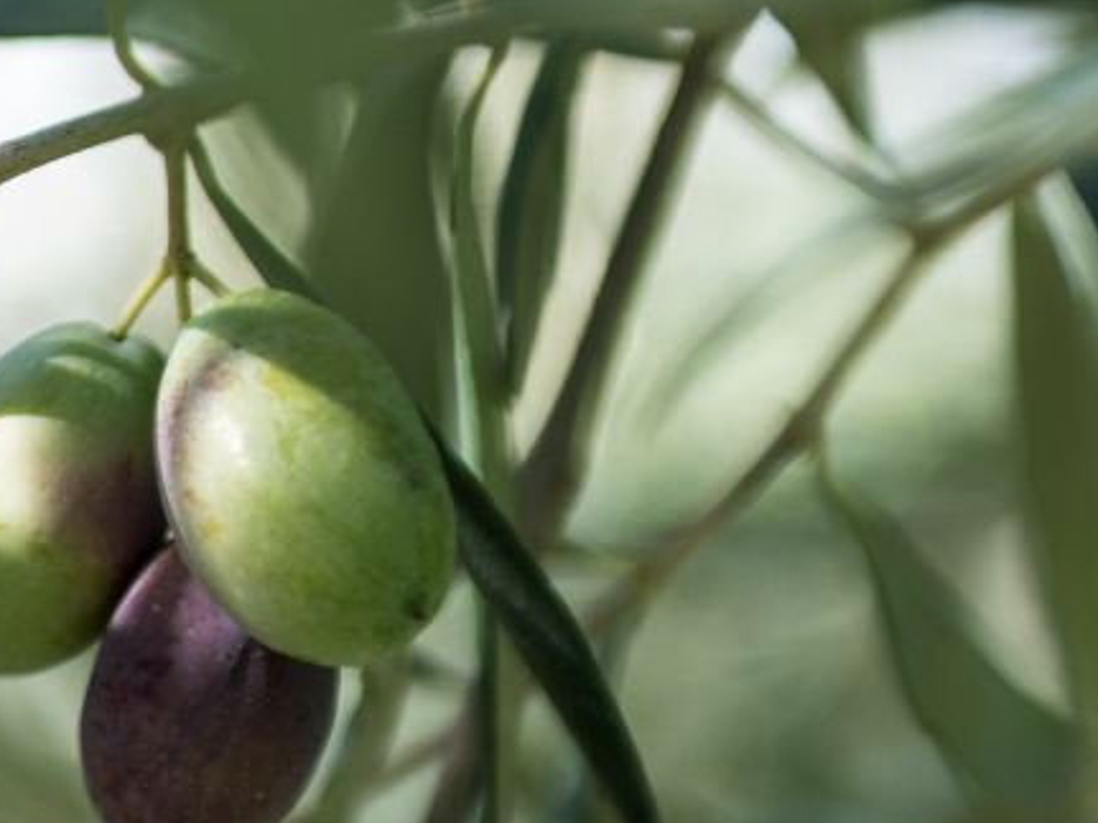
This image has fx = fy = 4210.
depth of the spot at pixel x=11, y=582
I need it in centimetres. approx. 24.1 cm
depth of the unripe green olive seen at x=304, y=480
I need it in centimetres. approx. 22.4 cm
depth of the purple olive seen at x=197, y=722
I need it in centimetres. approx. 24.3 cm
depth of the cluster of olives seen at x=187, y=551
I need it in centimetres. approx. 23.3 cm
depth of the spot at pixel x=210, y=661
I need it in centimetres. approx. 24.2 cm
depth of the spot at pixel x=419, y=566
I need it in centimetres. approx. 22.4 cm
